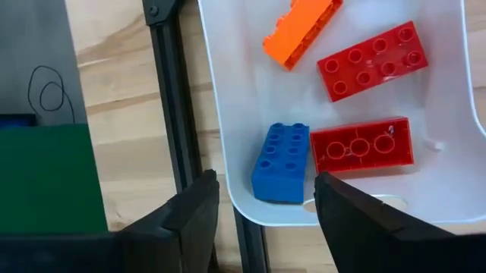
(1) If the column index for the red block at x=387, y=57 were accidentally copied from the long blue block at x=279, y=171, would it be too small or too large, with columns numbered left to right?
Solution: too small
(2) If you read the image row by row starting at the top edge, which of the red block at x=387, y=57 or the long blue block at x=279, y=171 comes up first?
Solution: the red block
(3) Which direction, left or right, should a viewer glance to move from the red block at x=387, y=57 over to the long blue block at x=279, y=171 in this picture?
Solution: left
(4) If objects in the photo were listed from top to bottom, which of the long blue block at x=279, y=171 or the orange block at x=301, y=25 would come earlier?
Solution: the orange block
